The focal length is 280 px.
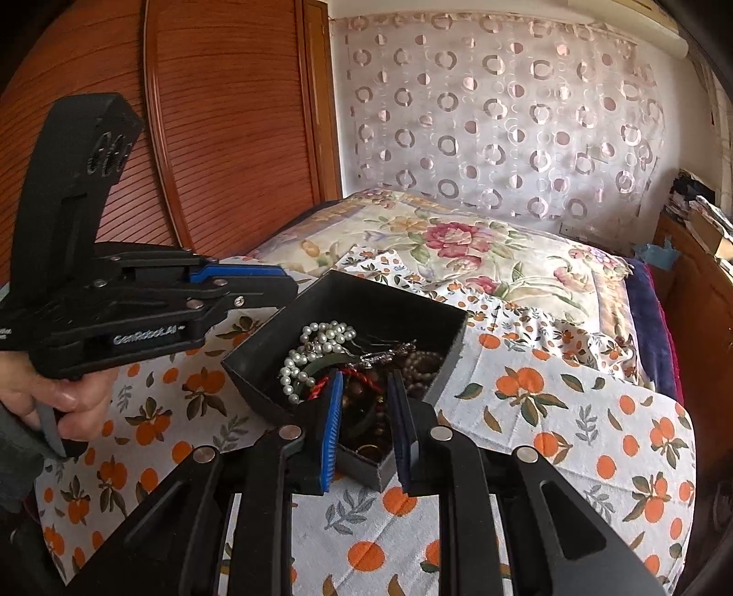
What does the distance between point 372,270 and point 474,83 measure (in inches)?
61.54

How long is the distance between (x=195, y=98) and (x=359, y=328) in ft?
3.107

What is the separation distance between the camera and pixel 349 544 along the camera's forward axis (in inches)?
4.89

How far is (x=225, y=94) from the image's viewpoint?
0.675 meters

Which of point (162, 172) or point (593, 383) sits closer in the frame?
point (593, 383)

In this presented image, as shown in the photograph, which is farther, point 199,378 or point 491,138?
point 491,138

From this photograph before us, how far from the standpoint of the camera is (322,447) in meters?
0.073

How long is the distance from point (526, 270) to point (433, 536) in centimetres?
89.0

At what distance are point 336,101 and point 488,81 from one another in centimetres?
117.2

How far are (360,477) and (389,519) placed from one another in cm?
3.6

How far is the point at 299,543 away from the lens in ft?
0.407

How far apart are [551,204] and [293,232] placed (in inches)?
64.98

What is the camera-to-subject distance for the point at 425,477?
0.222ft

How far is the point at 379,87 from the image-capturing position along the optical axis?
1584 millimetres

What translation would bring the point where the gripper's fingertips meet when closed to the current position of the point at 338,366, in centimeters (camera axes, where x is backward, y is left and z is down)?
(-9.3, 2.2, 0.9)

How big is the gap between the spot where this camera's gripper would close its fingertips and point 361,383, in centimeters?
5.2

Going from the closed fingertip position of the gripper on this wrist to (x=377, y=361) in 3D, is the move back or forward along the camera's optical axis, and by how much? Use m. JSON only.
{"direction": "forward", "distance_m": 0.061}

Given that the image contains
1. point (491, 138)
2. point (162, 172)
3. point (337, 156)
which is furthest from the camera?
point (337, 156)

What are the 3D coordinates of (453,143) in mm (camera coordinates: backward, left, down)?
(-1620, -604, -1128)

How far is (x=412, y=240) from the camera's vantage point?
1.008 m

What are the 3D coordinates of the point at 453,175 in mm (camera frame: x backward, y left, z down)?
(-1762, -624, -938)

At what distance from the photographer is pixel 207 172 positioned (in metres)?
0.764

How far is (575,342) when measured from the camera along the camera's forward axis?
54.3 centimetres

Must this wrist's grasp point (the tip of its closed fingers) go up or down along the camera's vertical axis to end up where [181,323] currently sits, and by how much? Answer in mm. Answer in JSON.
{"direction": "up", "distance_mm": 31}

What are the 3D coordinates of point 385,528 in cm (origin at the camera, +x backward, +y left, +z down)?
(-13.1, -1.2, 13.2)

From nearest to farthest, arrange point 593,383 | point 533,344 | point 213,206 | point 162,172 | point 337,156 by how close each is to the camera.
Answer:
1. point 593,383
2. point 533,344
3. point 162,172
4. point 213,206
5. point 337,156

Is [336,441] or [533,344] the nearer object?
[336,441]
